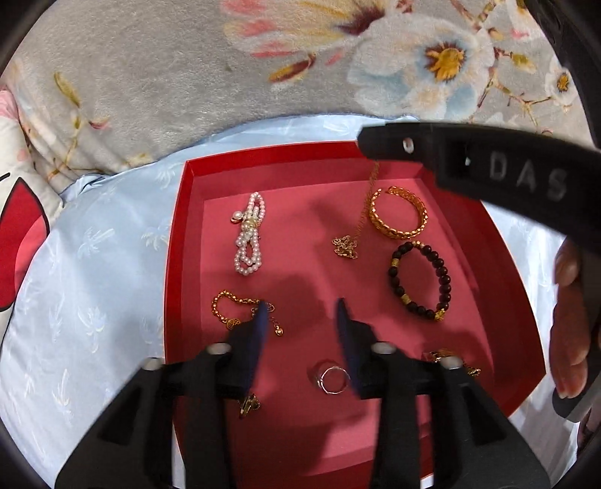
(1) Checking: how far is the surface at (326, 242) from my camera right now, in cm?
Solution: Approximately 18.2 centimetres.
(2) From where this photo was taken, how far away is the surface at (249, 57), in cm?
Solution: Approximately 18.1 centimetres.
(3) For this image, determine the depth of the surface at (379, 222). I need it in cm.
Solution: Approximately 18.8 centimetres.
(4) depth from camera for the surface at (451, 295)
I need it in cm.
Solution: Approximately 16.0 centimetres.
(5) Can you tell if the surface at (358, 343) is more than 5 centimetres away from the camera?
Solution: Yes.
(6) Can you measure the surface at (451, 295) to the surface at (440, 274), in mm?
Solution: Approximately 21 millimetres.
